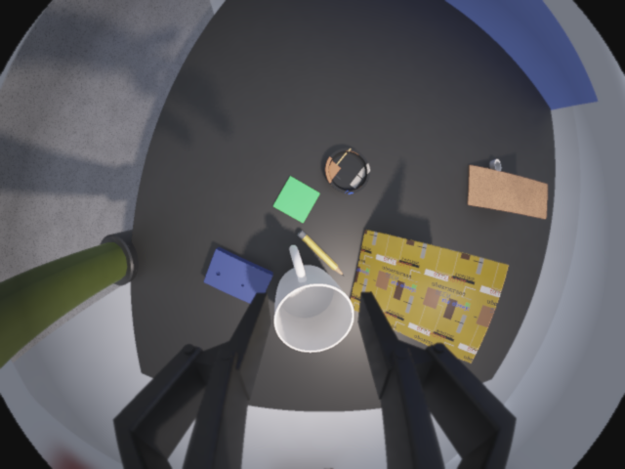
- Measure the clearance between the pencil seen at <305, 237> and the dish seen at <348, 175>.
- 76 millimeters
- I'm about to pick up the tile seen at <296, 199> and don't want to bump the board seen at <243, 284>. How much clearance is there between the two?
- 87 millimeters
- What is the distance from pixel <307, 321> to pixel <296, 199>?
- 188 millimeters
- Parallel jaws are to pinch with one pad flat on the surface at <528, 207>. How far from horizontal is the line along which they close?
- 65°
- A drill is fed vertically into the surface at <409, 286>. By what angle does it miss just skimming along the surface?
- 33°
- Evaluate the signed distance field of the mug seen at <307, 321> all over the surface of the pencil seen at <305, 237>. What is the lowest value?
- 10 millimeters
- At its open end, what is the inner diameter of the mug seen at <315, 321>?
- 93 millimeters
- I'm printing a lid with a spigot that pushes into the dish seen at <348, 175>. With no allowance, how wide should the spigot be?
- 60 millimeters
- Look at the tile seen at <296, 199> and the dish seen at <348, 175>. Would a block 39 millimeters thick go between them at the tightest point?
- Nope
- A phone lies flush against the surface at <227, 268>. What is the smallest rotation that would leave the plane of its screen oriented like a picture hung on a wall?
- 90°
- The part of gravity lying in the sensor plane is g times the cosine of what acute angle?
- 78°
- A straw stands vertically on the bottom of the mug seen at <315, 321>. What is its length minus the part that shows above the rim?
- 83 millimeters
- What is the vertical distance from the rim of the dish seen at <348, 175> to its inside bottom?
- 9 millimeters
